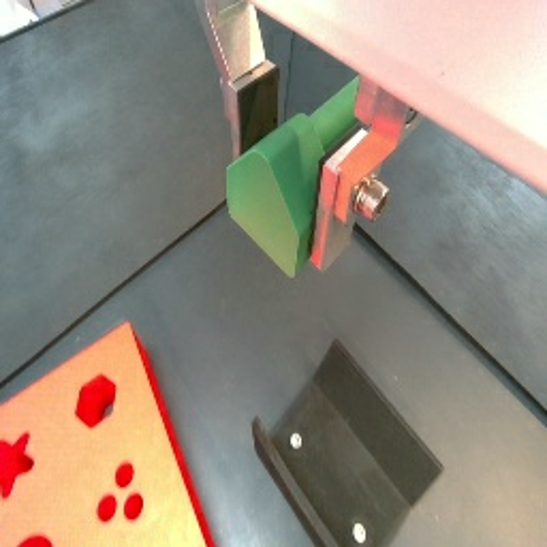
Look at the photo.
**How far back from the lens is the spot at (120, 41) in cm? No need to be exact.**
It's roughly 36 centimetres from the lens.

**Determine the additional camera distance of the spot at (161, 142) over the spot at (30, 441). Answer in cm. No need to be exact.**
Around 12 centimetres deeper.

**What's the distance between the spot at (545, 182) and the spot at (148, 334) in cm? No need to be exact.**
36 centimetres

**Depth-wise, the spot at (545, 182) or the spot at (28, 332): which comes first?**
The spot at (545, 182), I think.

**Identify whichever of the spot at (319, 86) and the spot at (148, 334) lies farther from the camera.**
The spot at (319, 86) is more distant.

